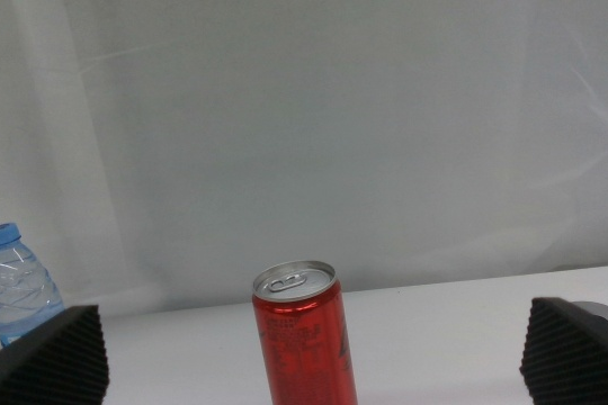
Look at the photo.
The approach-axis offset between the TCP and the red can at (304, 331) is 14.7 cm.
